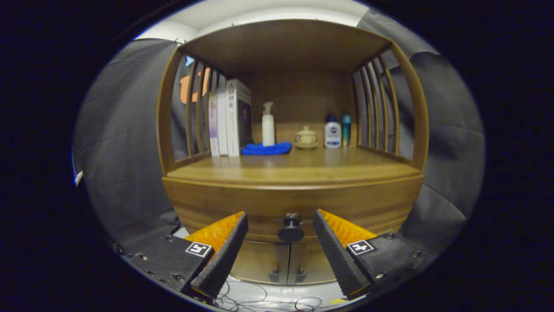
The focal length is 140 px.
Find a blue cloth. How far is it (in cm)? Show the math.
Position in the image: (281, 147)
Endpoints: (242, 149), (291, 148)
Span in the image = sqrt((291 - 242)^2 + (149 - 148)^2) = 49 px
Real span: about 14.6 cm
Distance from the camera = focal length * real span / span in the image = 140 * 14.6 / 49 = 41.7 cm
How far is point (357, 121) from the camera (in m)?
0.463
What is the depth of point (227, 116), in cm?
36.5
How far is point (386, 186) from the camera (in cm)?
17.1
